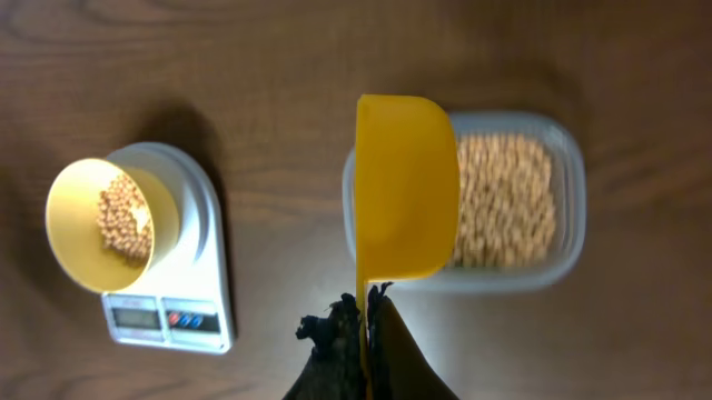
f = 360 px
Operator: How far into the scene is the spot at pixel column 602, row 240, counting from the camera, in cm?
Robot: The depth is 29.3 cm.
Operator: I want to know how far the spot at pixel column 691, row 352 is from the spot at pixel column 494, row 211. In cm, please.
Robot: 20.0 cm or so.
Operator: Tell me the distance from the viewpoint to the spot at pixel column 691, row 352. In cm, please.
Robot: Estimated at 28.6 cm.
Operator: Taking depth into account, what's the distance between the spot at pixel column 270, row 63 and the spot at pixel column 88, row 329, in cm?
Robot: roughly 39.1 cm
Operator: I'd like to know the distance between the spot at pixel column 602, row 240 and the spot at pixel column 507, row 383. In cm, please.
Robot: roughly 15.1 cm
